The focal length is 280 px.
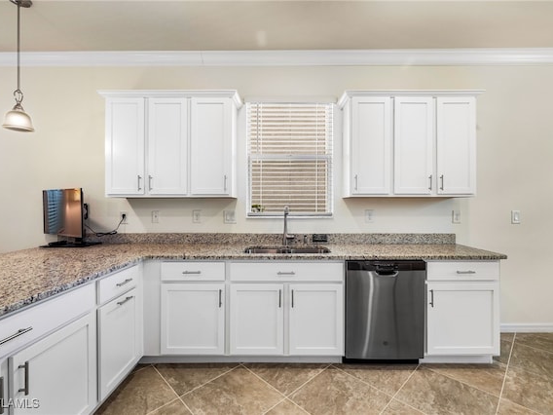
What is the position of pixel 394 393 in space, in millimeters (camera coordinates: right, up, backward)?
(803, -1256, -1867)

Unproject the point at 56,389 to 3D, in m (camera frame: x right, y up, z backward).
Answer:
(-1.05, -0.87, -1.37)

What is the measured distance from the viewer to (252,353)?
2156 millimetres

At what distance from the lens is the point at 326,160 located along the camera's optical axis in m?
2.84

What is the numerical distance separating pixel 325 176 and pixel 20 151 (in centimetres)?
307

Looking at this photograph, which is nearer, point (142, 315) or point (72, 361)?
point (72, 361)

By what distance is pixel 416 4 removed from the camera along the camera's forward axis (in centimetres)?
205

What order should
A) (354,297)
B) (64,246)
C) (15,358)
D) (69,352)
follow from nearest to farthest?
(15,358)
(69,352)
(354,297)
(64,246)

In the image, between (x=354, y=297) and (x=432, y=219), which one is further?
(x=432, y=219)

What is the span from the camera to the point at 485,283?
6.95 feet

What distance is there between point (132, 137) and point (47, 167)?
3.70 ft

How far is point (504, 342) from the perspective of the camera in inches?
99.2

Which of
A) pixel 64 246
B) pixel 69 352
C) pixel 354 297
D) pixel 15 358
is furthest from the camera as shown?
pixel 64 246

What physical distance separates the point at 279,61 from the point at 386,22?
3.29 ft

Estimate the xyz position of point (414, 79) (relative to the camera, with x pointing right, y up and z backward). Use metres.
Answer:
(1.38, 1.28, -2.76)

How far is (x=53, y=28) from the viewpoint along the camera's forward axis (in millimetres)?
2443

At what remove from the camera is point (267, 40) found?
255 cm

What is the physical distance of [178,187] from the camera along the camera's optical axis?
2.49 meters

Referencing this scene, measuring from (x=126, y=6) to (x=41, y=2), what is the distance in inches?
24.6

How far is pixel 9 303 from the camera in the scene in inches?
44.7

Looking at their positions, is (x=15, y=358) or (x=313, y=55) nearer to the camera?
(x=15, y=358)

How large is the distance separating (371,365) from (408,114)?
6.94 ft

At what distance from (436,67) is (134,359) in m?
3.70
